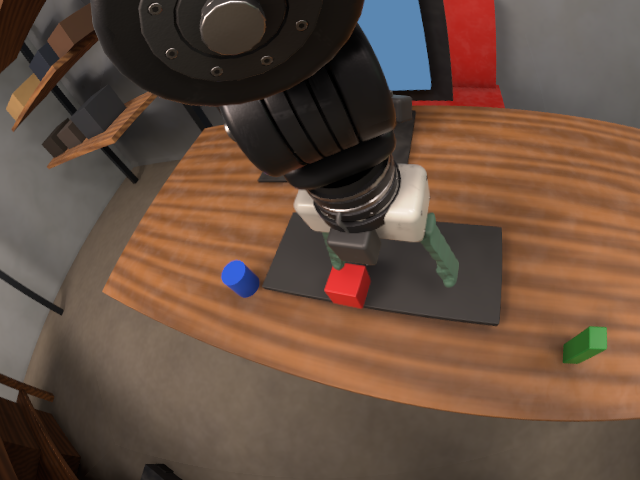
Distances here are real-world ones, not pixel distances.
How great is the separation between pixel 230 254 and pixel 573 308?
0.662m

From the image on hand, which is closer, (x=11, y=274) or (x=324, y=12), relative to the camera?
(x=324, y=12)

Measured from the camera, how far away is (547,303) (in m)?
0.372

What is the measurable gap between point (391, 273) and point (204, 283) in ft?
1.287

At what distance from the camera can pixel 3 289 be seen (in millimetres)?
1686

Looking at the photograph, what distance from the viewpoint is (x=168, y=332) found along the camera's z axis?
1545 millimetres

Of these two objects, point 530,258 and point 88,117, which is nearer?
point 530,258

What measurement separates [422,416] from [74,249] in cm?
334.8

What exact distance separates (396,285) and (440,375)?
0.154m

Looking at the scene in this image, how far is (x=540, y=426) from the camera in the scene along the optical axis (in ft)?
2.500

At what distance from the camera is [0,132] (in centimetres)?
150.7

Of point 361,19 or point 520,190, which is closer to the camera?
point 361,19

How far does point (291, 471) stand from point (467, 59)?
185.7cm

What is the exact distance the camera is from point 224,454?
107.2cm

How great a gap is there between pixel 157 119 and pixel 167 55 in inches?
106.93

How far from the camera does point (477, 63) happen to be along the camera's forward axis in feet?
3.359

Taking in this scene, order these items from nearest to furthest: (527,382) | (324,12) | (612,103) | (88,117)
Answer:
(324,12), (527,382), (612,103), (88,117)

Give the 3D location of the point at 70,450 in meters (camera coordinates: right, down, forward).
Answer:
(-1.674, 1.412, 1.179)

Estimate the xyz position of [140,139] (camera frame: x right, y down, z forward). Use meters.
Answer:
(-1.774, -0.993, 2.521)

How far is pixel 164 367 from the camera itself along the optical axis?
142.0cm

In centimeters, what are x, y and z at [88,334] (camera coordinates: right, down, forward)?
(-177.4, 72.4, 177.0)

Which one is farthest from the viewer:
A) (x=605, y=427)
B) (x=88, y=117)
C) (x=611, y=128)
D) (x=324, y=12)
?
(x=88, y=117)

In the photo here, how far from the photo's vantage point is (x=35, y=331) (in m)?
1.987
